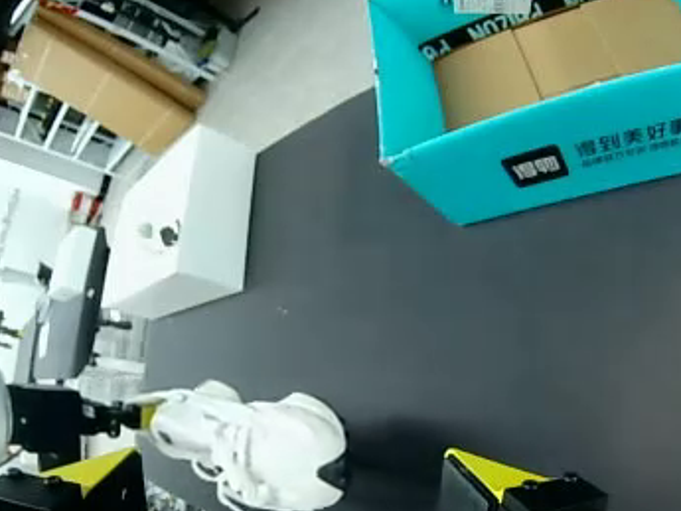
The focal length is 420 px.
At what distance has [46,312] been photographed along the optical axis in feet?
6.893

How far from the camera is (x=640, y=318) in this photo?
316mm

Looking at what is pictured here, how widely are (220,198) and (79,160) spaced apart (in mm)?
4789

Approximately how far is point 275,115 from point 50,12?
7.102 feet

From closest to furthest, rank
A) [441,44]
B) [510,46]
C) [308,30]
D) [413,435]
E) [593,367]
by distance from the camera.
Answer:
[593,367], [413,435], [510,46], [441,44], [308,30]

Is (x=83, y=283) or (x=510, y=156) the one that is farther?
(x=83, y=283)

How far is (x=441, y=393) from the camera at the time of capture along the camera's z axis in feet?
1.409

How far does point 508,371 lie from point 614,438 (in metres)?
0.134

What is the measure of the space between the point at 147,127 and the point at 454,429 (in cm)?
382.9

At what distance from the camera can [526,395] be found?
36.7 cm

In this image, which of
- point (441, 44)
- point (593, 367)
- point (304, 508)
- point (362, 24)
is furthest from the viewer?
point (362, 24)

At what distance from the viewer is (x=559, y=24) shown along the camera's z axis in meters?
0.444

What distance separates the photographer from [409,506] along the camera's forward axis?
0.401 m

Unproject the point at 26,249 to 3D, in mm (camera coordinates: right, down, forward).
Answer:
(-3550, -186, 3805)

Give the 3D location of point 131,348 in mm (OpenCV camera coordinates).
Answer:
(-1156, 495, 2067)

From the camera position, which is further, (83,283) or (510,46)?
(83,283)

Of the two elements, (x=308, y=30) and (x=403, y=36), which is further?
(x=308, y=30)

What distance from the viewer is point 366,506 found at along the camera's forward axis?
43.4cm

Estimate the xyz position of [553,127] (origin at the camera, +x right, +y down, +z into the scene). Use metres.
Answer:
(0.174, -0.108, 0.299)

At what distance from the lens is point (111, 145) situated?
4650 millimetres

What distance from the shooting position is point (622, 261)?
0.343 meters

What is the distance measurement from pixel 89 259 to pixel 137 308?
1054 mm

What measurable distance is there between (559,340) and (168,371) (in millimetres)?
767
